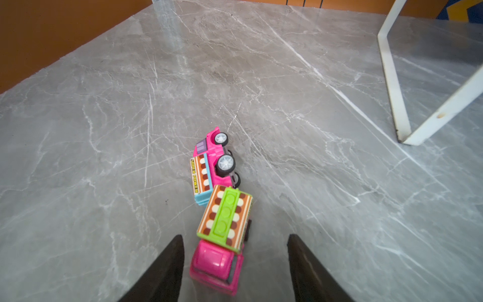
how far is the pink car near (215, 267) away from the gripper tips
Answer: 14 mm
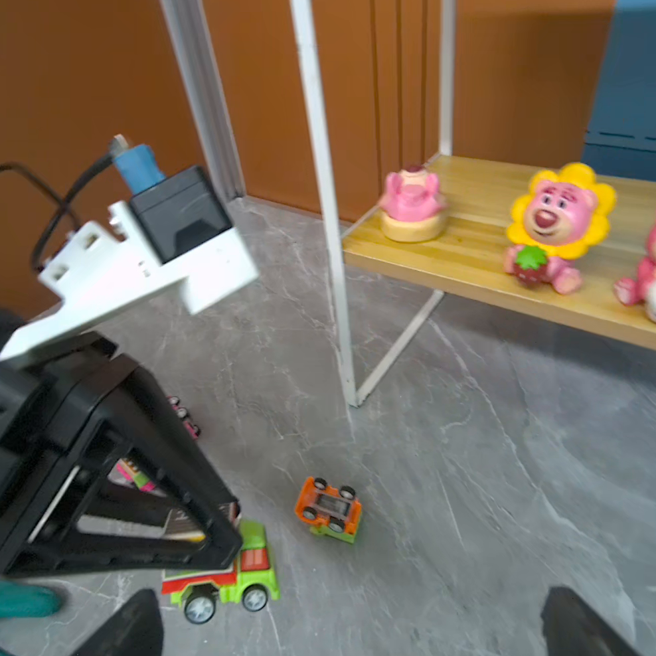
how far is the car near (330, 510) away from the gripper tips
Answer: 251 mm
